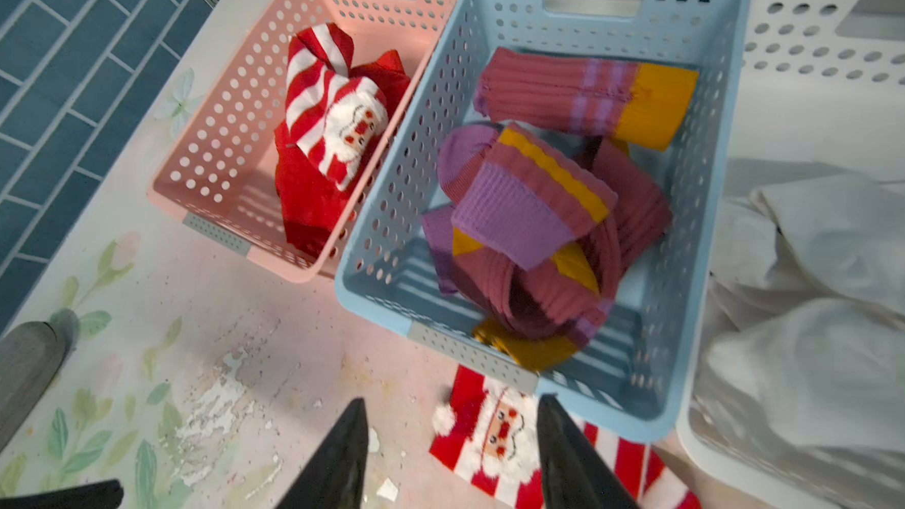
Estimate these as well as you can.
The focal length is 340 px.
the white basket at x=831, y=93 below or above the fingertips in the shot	above
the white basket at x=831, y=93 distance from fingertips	39 cm
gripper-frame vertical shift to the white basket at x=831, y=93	5 cm up
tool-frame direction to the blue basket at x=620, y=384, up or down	down
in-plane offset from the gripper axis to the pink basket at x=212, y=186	25 cm to the left / 5 cm down
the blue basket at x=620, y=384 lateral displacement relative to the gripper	13 cm to the right
